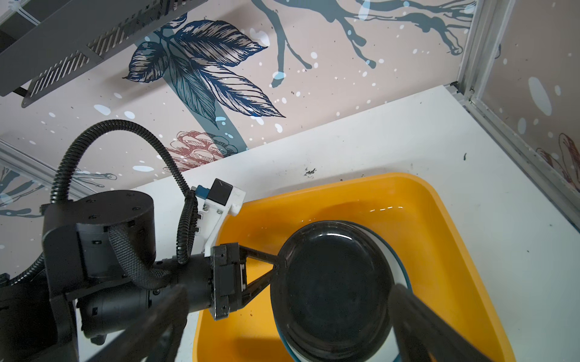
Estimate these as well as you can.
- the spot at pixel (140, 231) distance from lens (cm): 17.0
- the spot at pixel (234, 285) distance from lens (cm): 20.9
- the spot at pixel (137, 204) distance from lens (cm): 18.2
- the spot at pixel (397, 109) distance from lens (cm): 47.8
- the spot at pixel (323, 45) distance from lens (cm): 42.8
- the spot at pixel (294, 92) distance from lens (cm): 50.1
